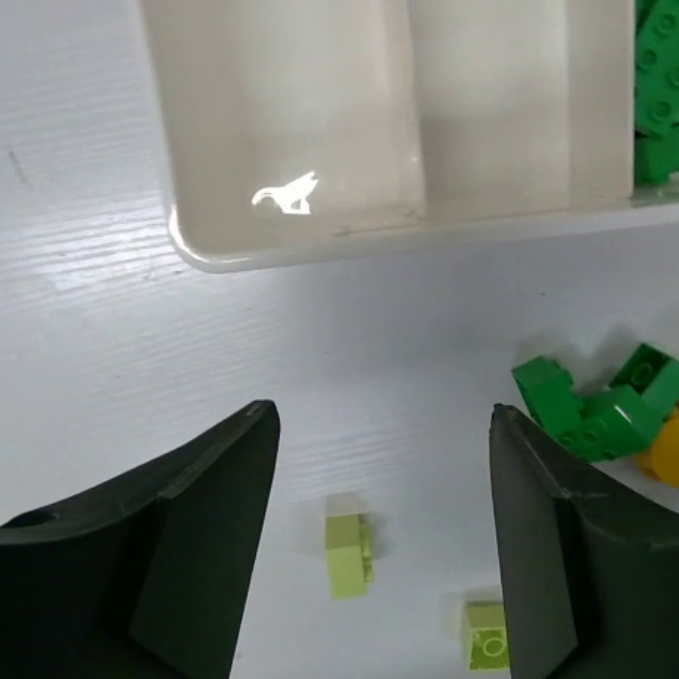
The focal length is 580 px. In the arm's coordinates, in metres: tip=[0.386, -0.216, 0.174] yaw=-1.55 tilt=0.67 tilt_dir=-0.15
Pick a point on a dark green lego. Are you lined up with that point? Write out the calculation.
Dark green lego: at (651, 371)
Spot straight below the gripper: (348, 316)
Error right in the picture ≈ 0.160 m
Error up in the picture ≈ -0.028 m
Picture right, in the arm's axes = (cos(yaw), sin(yaw)) = (cos(-1.55), sin(-1.55)) = (0.021, -1.000)
Picture up, in the arm's axes = (-sin(yaw), cos(yaw)) = (1.000, 0.021)
Move = error right * picture right + error up * picture up = 0.160 * (0.021, -1.000) + (-0.028) * (1.000, 0.021) = (-0.025, -0.161) m
Goal = tip + move = (0.386, -0.216) + (-0.025, -0.161) = (0.361, -0.377) m
Length of the move = sqrt((-0.025)^2 + (-0.161)^2) = 0.163 m
Lined up (within 0.02 m)? 0.163 >= 0.02, so no
